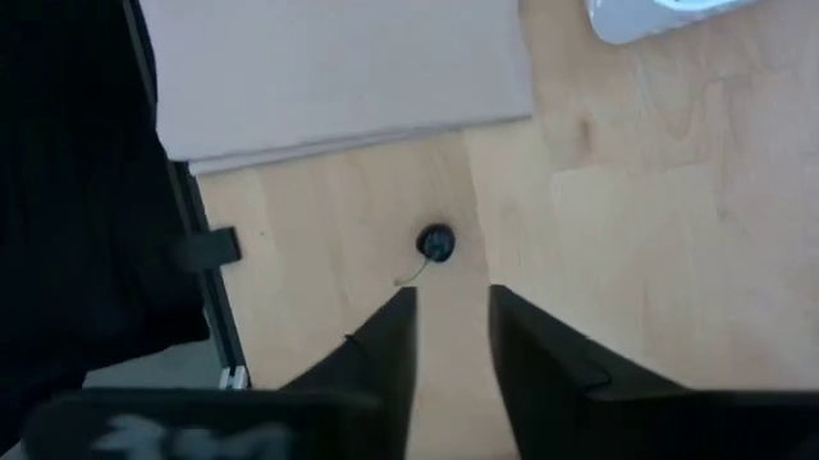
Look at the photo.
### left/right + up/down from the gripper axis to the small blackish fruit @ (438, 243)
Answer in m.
0.006 meters to the right; 0.041 meters down

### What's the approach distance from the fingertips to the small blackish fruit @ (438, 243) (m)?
0.143 meters

